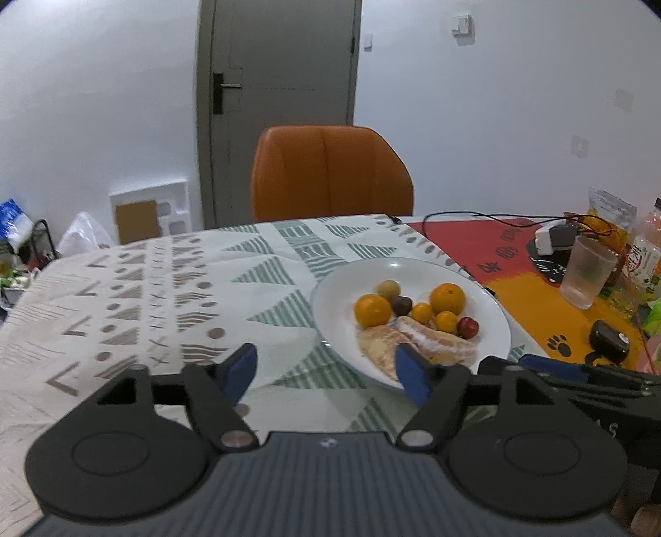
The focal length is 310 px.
Query: A point one quarter of the way from the frosted cup toward the yellow fruit at 372,310 lies on which side of the frosted cup, right or left?
Result: left
Query: To centre the frosted cup in view, should the wrist camera pan right or left?
Result: right
